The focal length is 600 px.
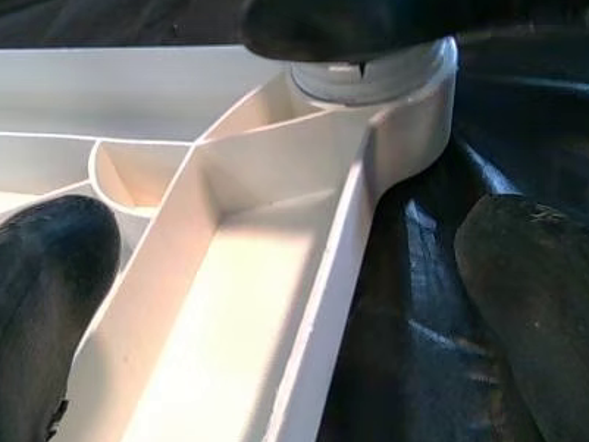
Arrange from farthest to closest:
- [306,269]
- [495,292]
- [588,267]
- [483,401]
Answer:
[306,269] → [483,401] → [495,292] → [588,267]

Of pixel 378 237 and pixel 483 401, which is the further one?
pixel 378 237

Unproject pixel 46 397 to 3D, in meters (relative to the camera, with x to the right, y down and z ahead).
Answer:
(-0.033, 0.023, 0.078)

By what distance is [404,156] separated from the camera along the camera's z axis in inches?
6.87

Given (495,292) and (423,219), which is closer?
(495,292)

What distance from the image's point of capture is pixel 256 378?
144 millimetres

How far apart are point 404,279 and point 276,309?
0.034 meters

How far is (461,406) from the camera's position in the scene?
13.4 centimetres

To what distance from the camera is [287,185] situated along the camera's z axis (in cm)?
17.8

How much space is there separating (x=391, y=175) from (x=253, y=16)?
0.063 meters

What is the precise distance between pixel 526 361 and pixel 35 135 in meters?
0.160

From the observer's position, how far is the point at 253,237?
0.576ft

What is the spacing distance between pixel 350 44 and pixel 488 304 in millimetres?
68

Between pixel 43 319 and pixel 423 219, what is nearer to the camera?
pixel 43 319

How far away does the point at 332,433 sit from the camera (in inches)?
5.33

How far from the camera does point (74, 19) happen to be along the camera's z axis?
320 mm

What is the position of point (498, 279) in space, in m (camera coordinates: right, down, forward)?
(0.031, 0.009, 0.094)

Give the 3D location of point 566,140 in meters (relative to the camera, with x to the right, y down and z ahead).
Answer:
(0.080, -0.024, 0.184)

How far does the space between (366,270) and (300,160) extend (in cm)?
3.6

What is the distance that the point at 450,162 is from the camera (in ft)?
0.613

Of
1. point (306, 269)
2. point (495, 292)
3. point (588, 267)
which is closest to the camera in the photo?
point (588, 267)

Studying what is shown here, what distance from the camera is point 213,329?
0.156m

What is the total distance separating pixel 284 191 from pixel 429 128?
4.5 centimetres
